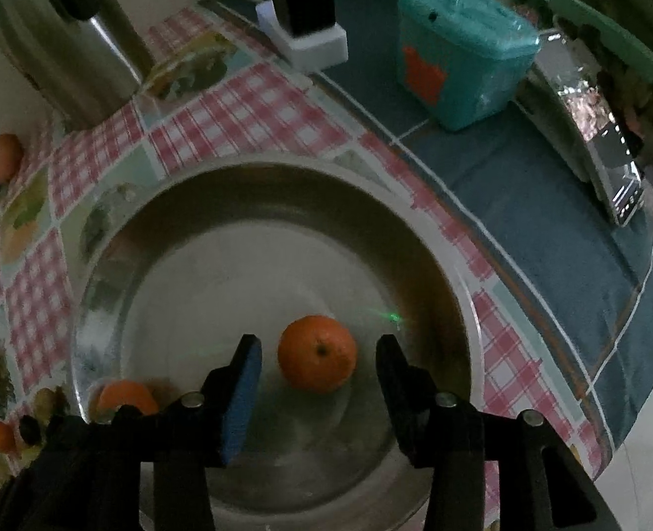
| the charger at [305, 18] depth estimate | 17.9cm |
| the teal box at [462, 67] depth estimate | 13.8cm |
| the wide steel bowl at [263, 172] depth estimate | 16.3cm |
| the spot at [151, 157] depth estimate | 20.9cm |
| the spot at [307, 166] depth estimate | 15.5cm |
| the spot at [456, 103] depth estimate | 16.7cm |
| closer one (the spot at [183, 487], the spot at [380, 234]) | The spot at [183, 487] |
